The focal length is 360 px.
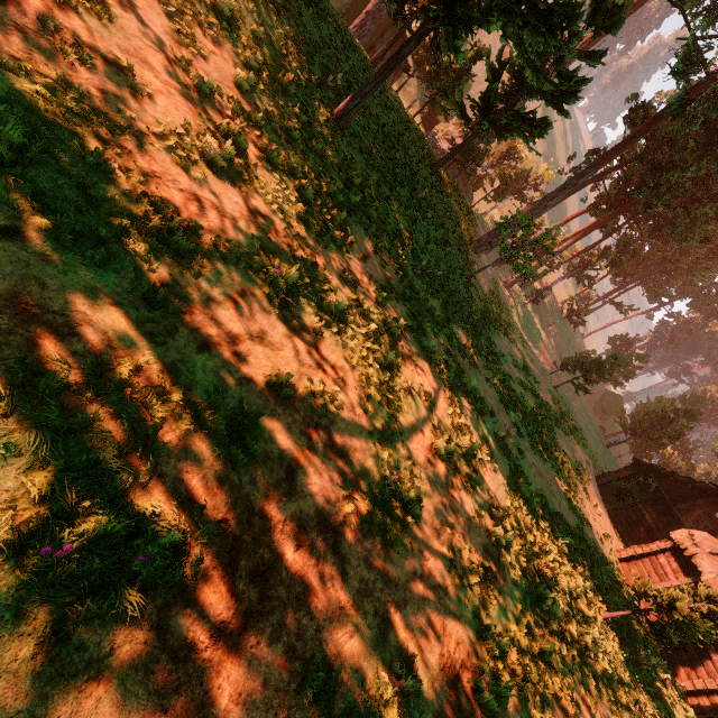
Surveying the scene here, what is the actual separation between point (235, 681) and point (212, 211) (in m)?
6.94

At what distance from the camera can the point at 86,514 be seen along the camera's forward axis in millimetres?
3023

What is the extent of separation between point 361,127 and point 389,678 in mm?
18827

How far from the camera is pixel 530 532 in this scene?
10.9 m

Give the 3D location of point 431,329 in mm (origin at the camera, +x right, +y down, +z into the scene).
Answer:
(2702, -1110, 13406)

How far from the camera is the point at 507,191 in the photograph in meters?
37.0

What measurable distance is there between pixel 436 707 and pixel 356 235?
1178cm

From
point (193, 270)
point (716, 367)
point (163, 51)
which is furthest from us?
point (716, 367)

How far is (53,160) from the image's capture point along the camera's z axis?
4.71 metres

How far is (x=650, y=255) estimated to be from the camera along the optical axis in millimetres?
51188

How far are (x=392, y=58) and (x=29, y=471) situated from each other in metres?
15.5

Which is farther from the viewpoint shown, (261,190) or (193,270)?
(261,190)

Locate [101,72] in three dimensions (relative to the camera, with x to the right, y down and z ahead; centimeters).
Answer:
(-439, -489, 612)

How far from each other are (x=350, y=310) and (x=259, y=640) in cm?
689

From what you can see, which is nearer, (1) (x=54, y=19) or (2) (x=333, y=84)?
(1) (x=54, y=19)

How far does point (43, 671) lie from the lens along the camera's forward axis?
248cm

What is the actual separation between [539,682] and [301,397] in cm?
743

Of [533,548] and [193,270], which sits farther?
[533,548]

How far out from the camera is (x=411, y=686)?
468cm

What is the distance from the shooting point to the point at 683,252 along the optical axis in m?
48.4

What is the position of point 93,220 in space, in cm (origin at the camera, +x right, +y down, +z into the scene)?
(-346, -180, 468)

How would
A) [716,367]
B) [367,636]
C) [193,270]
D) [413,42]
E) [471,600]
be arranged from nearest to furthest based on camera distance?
[367,636] → [193,270] → [471,600] → [413,42] → [716,367]

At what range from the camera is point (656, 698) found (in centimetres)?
1161
